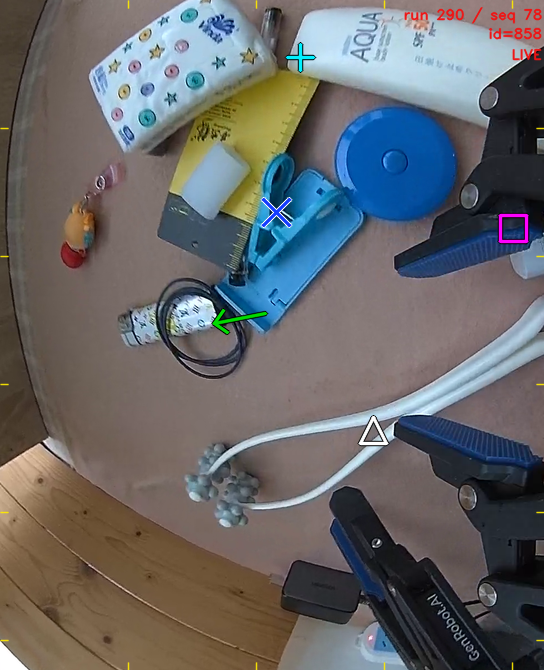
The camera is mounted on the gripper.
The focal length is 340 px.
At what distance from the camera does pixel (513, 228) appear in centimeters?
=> It's about 6.2 cm away.
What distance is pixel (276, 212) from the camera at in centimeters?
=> The camera is 14.2 cm from pixel (276, 212).
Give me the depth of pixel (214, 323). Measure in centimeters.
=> I'd estimate 18.1 cm.
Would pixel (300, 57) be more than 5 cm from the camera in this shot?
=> Yes.
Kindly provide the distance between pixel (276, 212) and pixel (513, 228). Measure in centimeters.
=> About 10.0 cm apart.
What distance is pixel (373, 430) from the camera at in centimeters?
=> Somewhere near 18.2 cm.
